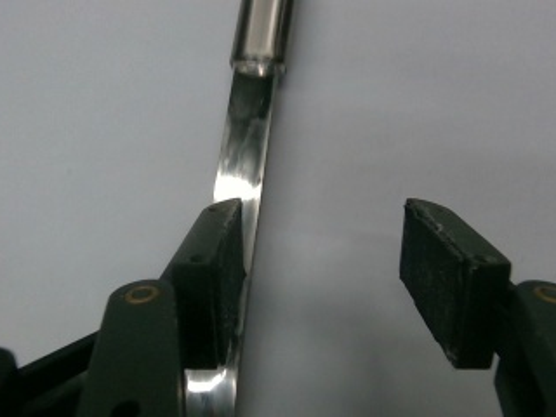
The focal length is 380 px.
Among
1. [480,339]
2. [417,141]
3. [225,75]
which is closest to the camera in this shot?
[480,339]

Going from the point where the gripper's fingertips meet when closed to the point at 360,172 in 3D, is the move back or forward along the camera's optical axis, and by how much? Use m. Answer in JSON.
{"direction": "forward", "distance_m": 0.022}

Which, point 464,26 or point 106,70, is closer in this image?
point 464,26

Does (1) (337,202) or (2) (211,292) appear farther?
(1) (337,202)

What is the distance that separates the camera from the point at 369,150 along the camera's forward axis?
134 mm

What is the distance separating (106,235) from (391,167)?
0.364 feet

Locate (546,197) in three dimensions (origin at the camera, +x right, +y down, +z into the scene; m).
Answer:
(0.088, -0.004, 0.119)

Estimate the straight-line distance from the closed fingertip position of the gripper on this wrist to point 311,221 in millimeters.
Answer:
22

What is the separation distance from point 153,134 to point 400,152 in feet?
0.315

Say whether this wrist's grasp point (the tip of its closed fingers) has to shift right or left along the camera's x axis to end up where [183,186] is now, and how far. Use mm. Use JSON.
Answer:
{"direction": "left", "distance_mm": 50}

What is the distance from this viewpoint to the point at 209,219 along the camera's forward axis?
0.091 meters

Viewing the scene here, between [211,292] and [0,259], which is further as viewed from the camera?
[0,259]

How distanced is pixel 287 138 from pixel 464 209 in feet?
0.220

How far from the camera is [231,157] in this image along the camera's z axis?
0.453 feet

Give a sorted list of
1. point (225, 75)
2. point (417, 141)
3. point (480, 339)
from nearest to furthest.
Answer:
point (480, 339) → point (417, 141) → point (225, 75)

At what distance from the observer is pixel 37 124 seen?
16.7cm

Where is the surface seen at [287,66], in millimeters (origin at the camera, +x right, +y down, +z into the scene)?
(4, -55, 146)

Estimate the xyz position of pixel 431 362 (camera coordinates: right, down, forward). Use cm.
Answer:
(4.9, 4.9, 11.8)

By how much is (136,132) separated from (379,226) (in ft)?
0.338

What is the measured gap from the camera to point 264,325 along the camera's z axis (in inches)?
5.16

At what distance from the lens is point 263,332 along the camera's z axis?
131 mm

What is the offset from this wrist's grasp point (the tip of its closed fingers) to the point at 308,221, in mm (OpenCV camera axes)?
(-2, -2, 22)

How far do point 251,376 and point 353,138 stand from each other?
91mm

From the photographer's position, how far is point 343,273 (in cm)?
12.9

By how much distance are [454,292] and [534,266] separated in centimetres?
6.6

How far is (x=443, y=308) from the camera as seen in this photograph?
0.248 ft

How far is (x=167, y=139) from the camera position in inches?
5.98
